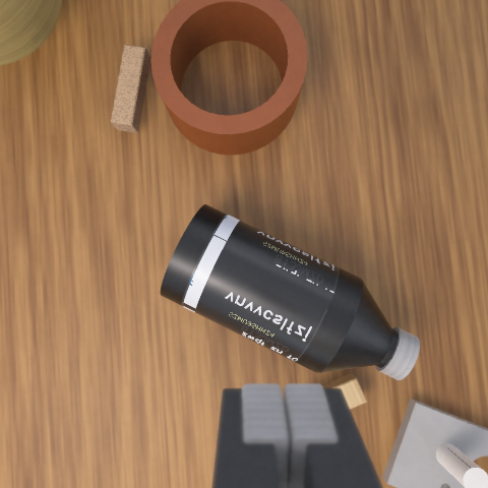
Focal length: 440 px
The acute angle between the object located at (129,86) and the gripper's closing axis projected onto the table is 81 deg.
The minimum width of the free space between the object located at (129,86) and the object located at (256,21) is 0.014 m.
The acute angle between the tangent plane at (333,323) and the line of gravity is 90 deg.
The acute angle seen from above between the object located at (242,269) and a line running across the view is 26 deg.
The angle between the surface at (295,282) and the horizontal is 21 deg.
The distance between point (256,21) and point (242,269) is 0.173 m.
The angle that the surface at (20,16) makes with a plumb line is 9 deg.
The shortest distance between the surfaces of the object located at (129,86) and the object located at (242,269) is 0.082 m.
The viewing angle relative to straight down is 4 deg.
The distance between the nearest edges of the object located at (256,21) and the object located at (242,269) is 0.044 m.
